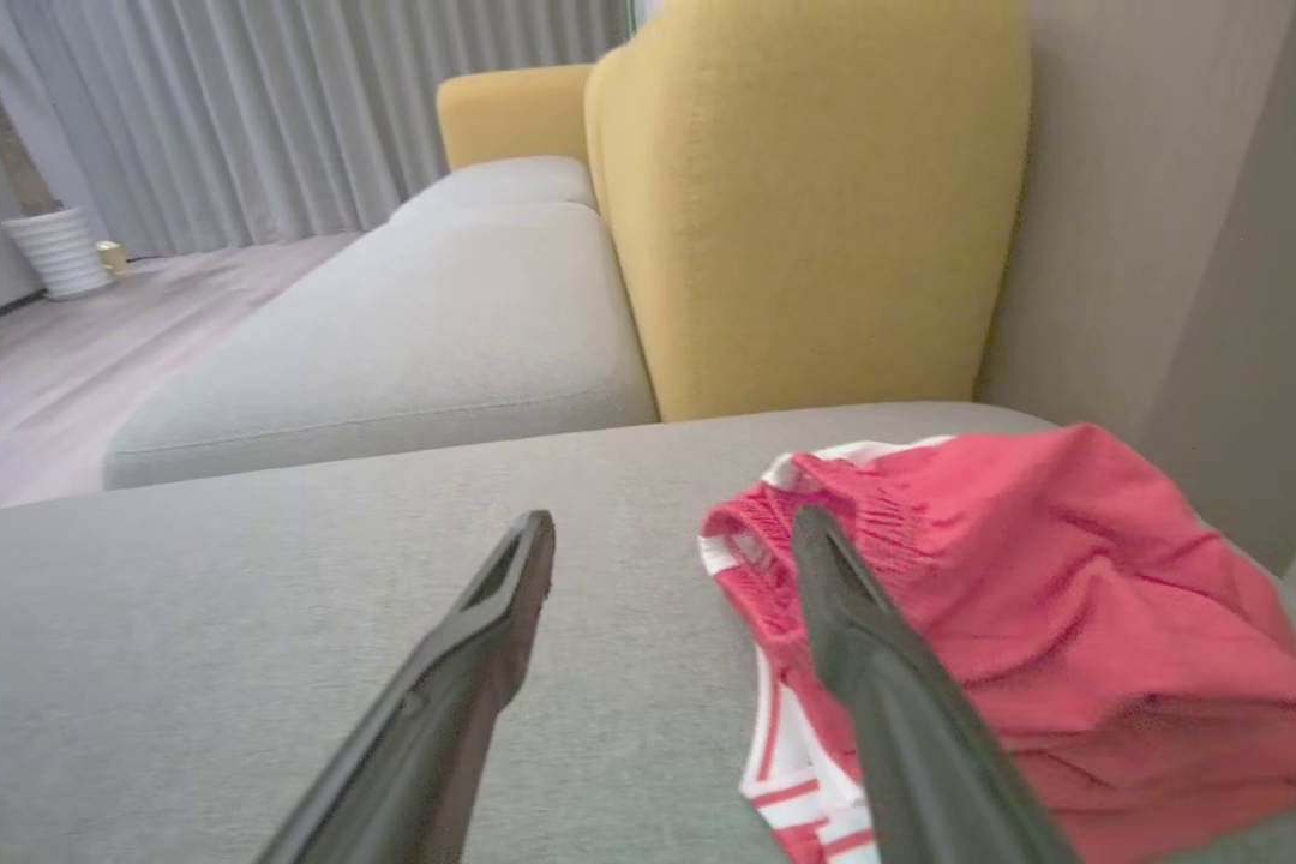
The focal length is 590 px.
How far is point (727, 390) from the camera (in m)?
0.542
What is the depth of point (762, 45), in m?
0.405
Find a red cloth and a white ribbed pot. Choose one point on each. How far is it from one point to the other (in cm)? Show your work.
Red cloth: pixel (1098, 619), depth ≈ 17.1 cm
White ribbed pot: pixel (53, 235), depth ≈ 251.4 cm
Difference in the image plane ≈ 309.2 cm
Depth difference = 251.4 − 17.1 = 234.3 cm
Straight-line distance = √(difference in the image plane² + depth difference²) = √(309.2² + 234.3²) = 387.9 cm
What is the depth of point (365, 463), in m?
0.421
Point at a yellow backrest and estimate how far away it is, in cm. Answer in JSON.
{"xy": [804, 121], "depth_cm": 42.4}
